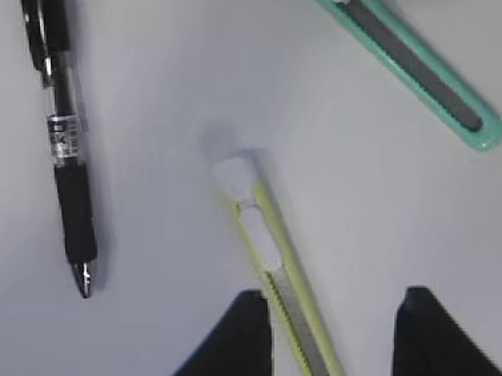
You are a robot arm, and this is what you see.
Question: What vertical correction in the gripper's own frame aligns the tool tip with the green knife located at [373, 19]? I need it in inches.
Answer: up 1.0

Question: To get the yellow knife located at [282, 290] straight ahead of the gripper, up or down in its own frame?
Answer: down

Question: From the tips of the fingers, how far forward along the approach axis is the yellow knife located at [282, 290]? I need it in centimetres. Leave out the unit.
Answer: 11.9

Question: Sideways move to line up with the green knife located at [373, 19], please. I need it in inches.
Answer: right 0.7

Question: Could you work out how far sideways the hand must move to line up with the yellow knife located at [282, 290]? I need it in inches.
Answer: left 0.7

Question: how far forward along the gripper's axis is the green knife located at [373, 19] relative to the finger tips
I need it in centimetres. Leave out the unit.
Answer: 13.9

